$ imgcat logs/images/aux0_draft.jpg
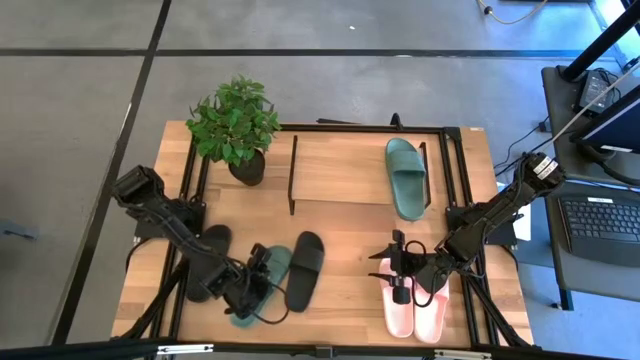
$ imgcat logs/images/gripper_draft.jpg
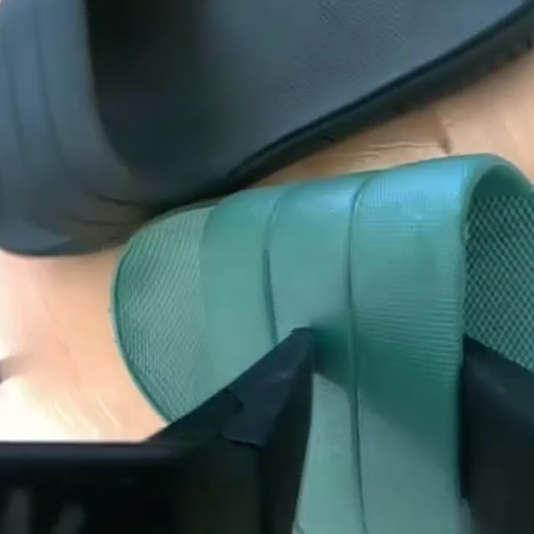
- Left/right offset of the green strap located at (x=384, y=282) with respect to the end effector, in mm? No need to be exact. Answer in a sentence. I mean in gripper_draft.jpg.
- The arm's lateral step to align the jaws with the green strap located at (x=384, y=282) is 2 mm right.
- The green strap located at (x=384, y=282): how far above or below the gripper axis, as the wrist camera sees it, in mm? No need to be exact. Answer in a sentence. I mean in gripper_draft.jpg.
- Aligning the fingers with the green strap located at (x=384, y=282), as seen in the wrist camera, takes a vertical move of 22 mm up.
